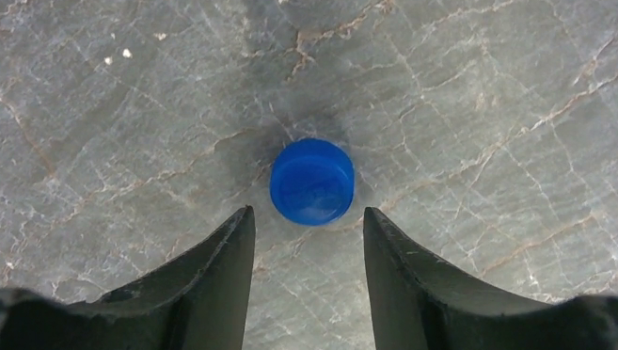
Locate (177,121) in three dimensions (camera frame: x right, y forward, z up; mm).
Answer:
(-46, 143, 19)

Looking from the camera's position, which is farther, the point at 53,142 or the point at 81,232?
the point at 81,232

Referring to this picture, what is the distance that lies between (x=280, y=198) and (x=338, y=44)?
54 mm

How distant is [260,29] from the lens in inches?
4.96

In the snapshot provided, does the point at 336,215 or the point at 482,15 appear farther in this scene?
the point at 336,215

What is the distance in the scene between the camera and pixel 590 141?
0.14 metres

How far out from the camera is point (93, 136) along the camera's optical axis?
148mm

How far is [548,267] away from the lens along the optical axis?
0.17 m

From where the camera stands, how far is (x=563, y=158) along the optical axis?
0.14m

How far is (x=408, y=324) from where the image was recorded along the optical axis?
8.2 centimetres

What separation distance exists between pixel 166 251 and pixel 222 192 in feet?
0.14

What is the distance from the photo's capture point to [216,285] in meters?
0.09

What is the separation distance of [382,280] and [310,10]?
8.2cm

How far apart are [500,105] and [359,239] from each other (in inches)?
2.85

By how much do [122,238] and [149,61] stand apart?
0.08 metres

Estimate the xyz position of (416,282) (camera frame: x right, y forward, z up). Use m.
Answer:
(0.022, 0.083, -0.022)

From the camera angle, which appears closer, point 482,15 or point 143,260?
point 482,15

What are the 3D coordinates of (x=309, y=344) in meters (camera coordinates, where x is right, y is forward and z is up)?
(0.000, 0.198, -0.082)

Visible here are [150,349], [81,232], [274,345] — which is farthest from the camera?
[274,345]

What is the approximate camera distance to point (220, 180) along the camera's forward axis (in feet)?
0.51

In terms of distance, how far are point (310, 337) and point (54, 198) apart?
0.13 metres

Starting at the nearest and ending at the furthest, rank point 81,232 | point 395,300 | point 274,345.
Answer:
1. point 395,300
2. point 81,232
3. point 274,345

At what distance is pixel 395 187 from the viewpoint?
15.1 centimetres
